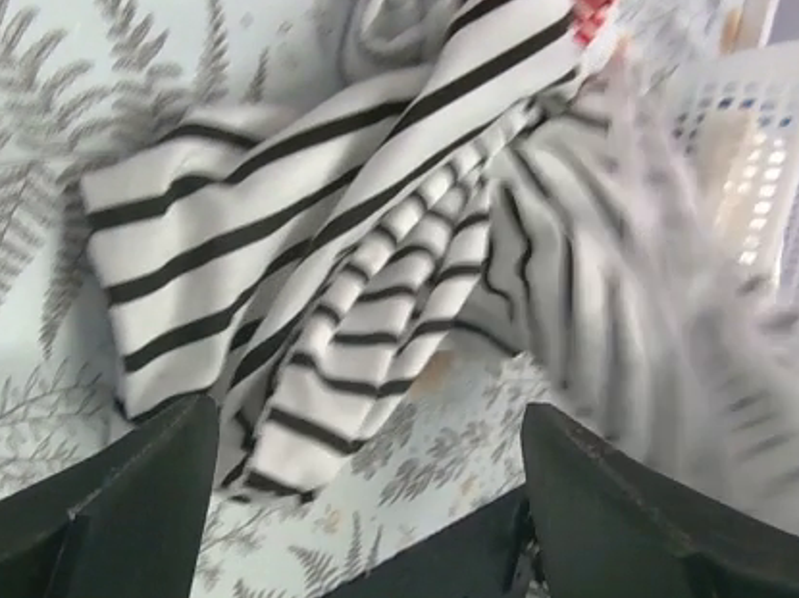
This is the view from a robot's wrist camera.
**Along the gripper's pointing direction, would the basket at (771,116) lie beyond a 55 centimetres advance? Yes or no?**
no

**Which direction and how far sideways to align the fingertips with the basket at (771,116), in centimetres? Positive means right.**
24

